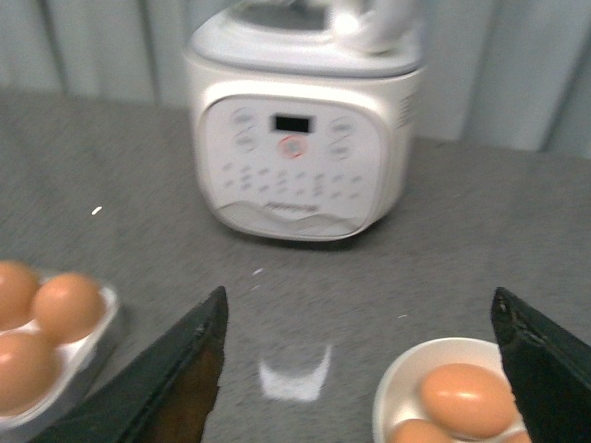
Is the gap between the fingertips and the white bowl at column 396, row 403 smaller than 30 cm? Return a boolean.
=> True
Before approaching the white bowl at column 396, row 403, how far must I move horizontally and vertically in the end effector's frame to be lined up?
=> Right: 3.6 cm; down: 14.4 cm
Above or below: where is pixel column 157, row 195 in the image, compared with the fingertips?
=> Above
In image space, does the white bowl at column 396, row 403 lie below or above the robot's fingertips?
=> Below
